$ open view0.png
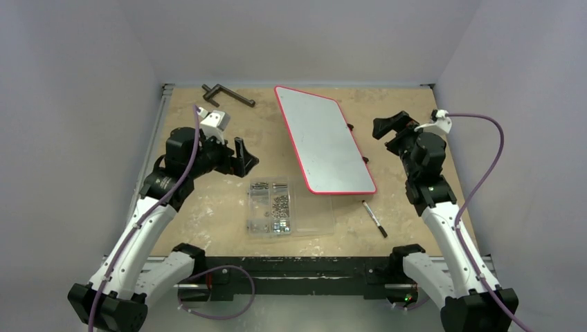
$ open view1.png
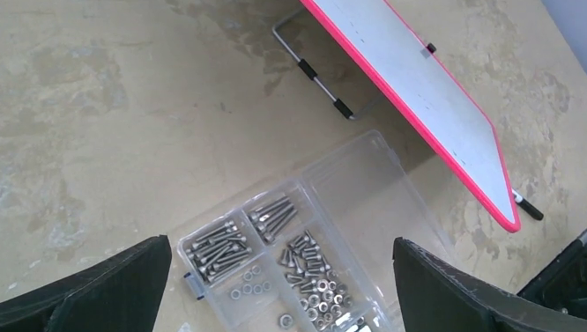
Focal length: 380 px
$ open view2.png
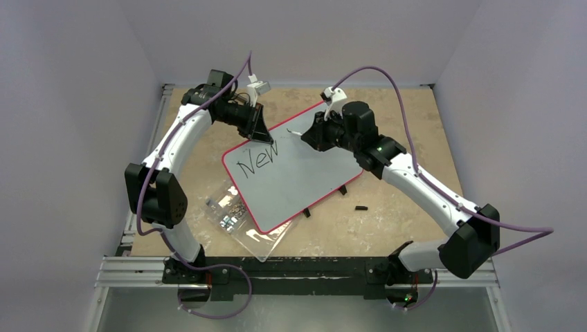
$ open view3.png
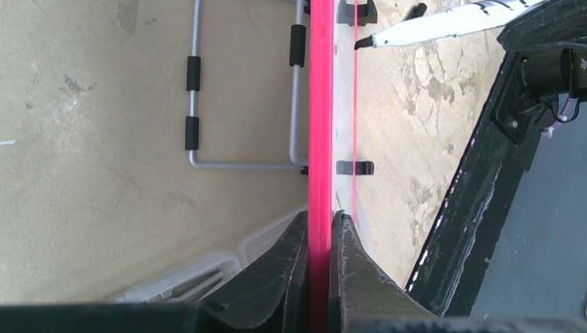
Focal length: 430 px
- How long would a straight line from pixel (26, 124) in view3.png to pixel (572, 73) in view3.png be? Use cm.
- Approximately 54.8 centimeters
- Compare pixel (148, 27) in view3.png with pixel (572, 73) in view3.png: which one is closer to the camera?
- Pixel (148, 27) in view3.png
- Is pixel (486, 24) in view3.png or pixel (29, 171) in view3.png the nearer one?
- Pixel (486, 24) in view3.png
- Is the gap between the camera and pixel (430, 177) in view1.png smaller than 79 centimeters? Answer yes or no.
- Yes
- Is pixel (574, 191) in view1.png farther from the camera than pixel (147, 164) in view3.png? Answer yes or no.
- Yes
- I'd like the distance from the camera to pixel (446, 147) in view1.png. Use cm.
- Approximately 27.2 centimeters
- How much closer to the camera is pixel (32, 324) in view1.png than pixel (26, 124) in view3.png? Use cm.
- 22.4 centimeters
